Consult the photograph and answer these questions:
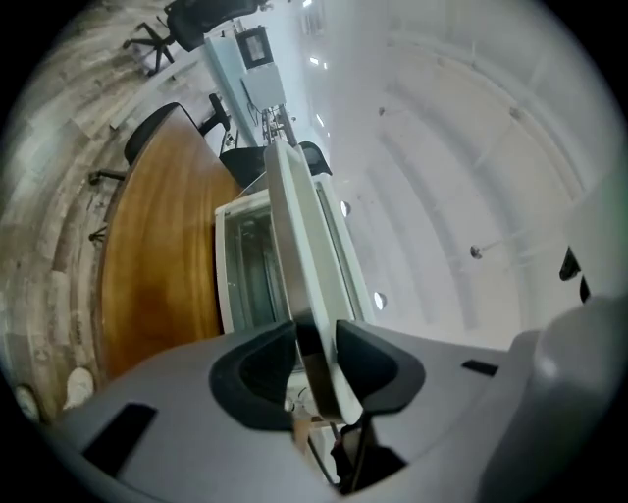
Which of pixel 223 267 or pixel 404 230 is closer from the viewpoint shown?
pixel 223 267

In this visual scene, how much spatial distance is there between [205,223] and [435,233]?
12.739 ft

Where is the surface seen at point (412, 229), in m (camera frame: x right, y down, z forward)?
(2.607, -0.546, 3.492)

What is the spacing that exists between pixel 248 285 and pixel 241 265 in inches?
1.96

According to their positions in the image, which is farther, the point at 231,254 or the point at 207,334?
the point at 231,254

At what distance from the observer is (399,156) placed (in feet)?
9.927

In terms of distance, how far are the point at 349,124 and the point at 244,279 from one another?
4.463 meters

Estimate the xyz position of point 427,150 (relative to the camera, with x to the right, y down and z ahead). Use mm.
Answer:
(2252, -1980, 2191)

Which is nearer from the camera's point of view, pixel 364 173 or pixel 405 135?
pixel 405 135

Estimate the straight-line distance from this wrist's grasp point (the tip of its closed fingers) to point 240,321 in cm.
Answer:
24.5

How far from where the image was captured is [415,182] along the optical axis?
2888mm

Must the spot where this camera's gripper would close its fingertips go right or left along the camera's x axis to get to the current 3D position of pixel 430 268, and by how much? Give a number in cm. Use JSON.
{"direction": "right", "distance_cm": 289.8}

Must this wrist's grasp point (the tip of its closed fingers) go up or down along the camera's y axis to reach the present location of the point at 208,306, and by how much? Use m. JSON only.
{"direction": "down", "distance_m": 0.050}

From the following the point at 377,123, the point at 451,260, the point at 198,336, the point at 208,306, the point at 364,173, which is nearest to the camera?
the point at 198,336

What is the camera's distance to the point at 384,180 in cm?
401.3

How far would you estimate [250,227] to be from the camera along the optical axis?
341mm

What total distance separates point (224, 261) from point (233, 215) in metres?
0.097

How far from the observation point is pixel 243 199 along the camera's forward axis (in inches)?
10.88

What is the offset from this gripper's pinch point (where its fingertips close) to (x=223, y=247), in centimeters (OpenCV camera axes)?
(-18.8, -5.9, 15.5)

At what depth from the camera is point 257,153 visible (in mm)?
790

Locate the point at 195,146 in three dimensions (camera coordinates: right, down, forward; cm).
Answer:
(-27.9, -24.3, 24.9)

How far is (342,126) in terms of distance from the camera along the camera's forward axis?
3153 millimetres

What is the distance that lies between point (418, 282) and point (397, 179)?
293.7 cm

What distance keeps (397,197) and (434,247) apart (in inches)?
65.93

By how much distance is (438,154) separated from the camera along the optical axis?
78.43 inches

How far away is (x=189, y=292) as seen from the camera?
0.194m

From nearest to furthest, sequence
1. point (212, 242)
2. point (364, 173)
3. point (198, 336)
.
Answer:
point (198, 336) < point (212, 242) < point (364, 173)
